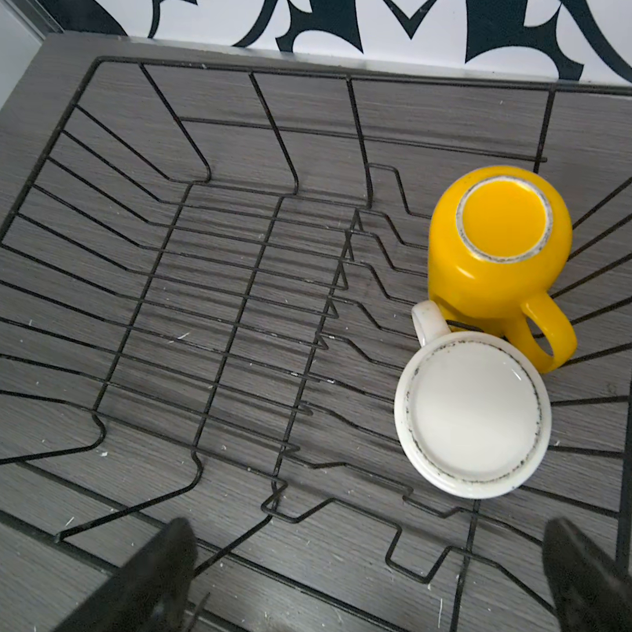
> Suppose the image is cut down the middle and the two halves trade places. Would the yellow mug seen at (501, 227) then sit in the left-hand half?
yes
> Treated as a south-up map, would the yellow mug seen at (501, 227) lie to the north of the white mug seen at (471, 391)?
no
